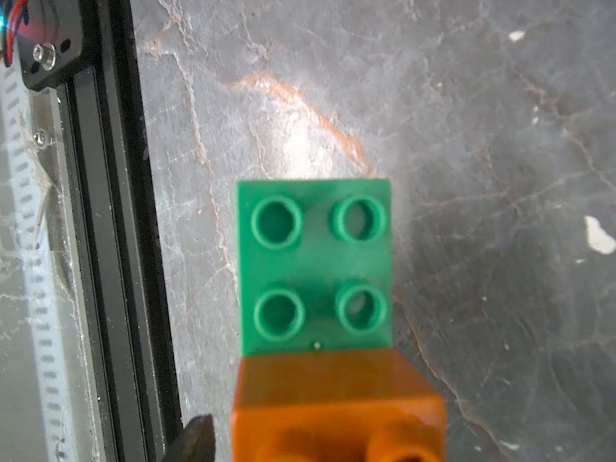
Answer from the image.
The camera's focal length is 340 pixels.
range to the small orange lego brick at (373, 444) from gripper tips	1.9 inches
